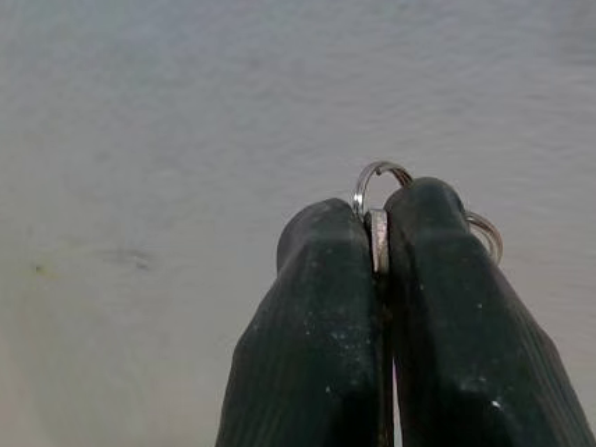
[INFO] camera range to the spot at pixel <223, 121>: 0.231 m
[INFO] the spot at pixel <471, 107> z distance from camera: 0.192 m
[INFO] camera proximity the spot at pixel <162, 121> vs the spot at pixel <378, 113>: the spot at pixel <378, 113>
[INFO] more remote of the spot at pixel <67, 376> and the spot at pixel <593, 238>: the spot at pixel <67, 376>
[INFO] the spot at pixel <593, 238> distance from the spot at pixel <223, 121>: 0.150 m
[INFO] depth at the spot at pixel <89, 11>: 0.223 m
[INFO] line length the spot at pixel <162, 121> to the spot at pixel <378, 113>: 0.095 m
